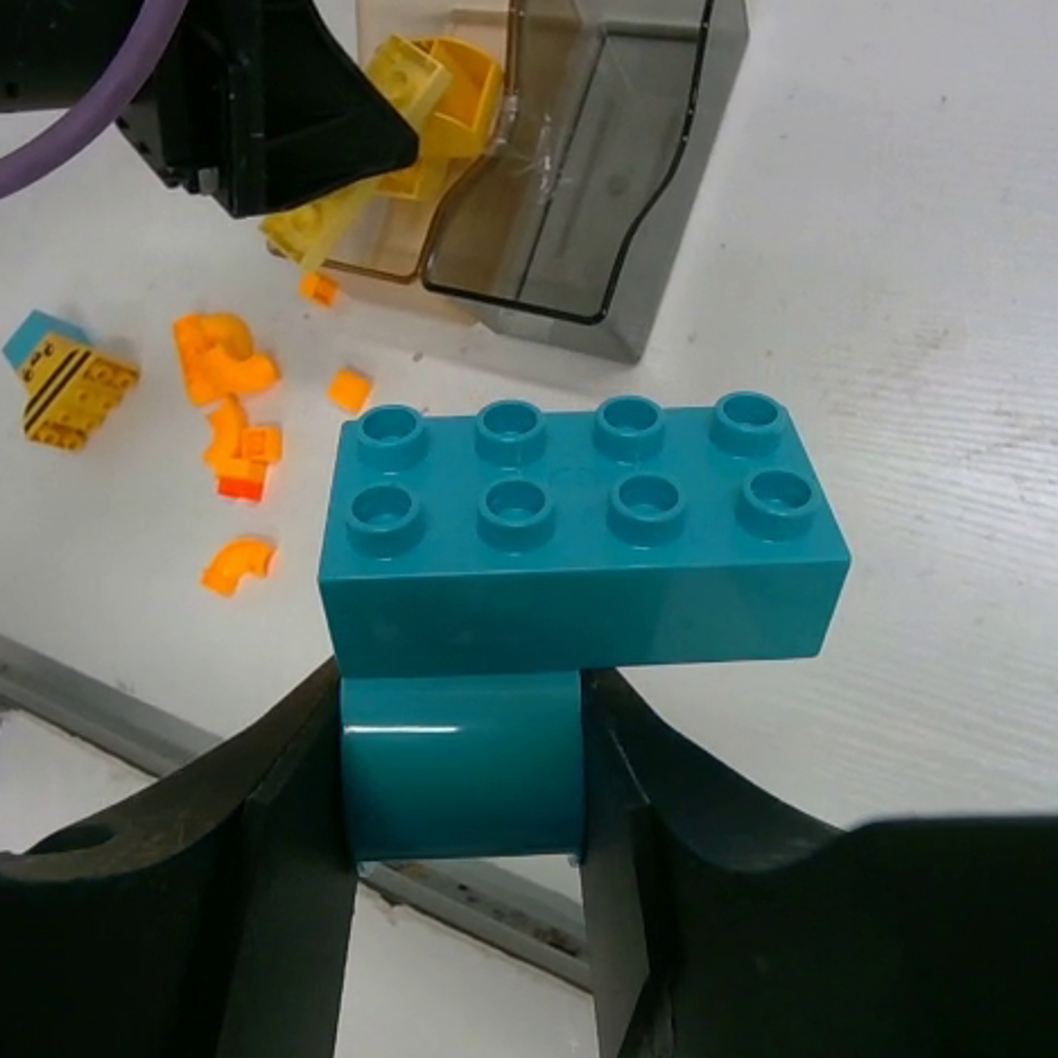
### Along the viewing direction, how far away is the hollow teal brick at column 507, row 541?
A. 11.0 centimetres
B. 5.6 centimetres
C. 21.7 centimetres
A

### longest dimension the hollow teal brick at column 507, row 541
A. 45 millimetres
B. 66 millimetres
B

